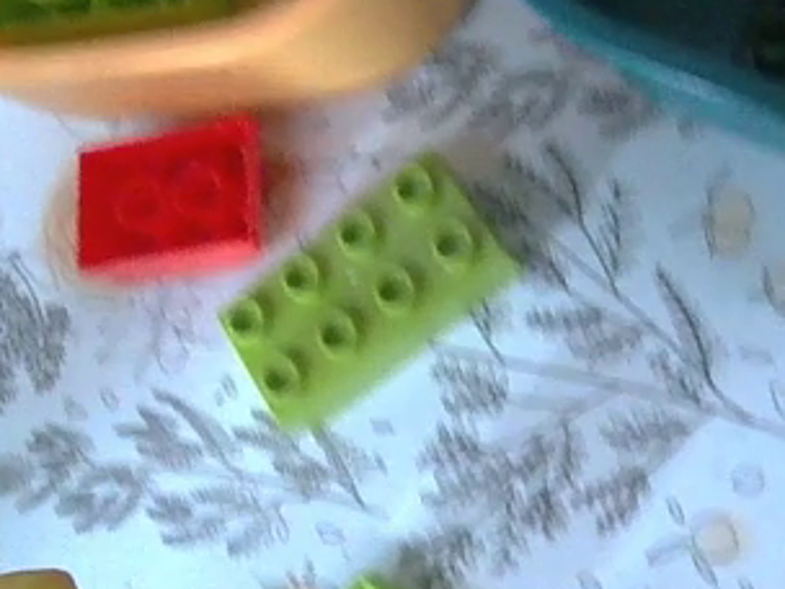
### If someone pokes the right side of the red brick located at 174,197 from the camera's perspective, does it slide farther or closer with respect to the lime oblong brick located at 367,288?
farther

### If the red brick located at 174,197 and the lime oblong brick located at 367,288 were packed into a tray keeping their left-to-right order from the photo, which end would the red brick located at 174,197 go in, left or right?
left

